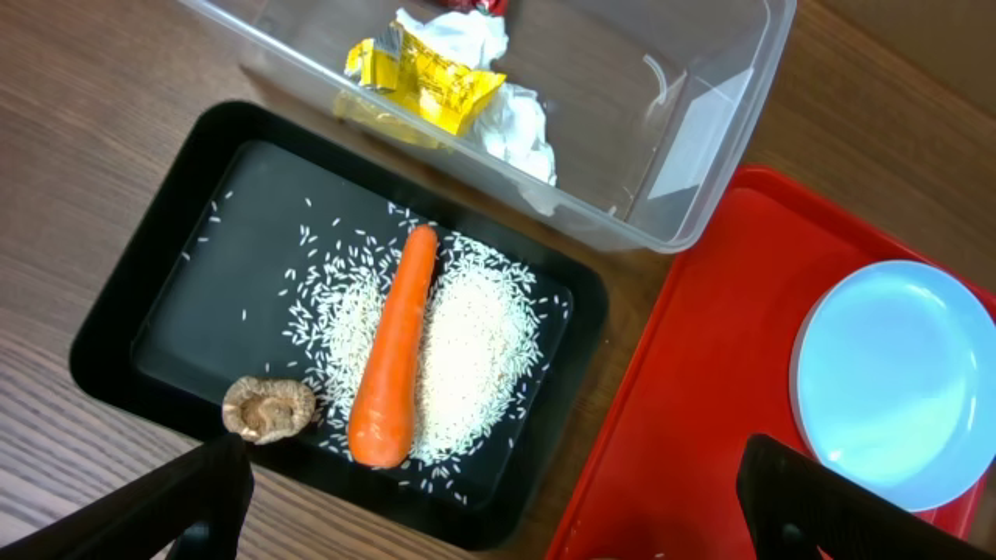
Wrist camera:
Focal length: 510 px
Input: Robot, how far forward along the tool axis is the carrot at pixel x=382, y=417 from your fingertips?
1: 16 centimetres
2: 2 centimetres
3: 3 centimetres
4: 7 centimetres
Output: 1
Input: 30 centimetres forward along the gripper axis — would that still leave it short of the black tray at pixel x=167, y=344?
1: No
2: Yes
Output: 1
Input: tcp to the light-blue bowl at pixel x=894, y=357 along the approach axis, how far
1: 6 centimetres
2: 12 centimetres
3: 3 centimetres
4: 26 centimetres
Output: 4
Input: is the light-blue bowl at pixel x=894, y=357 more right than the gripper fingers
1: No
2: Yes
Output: 2
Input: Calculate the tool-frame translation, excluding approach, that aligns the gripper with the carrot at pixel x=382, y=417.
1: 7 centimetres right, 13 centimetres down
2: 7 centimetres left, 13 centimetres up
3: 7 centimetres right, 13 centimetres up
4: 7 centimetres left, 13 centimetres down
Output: 4
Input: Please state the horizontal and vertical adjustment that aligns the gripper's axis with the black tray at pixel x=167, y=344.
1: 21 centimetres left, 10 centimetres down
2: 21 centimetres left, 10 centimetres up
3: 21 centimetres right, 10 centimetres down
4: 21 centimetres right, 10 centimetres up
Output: 1
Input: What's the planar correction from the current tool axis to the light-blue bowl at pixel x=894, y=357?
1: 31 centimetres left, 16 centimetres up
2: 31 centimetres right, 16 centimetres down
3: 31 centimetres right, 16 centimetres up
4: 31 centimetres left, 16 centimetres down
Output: 2
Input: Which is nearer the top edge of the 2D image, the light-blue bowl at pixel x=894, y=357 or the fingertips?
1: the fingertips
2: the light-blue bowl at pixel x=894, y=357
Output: 2
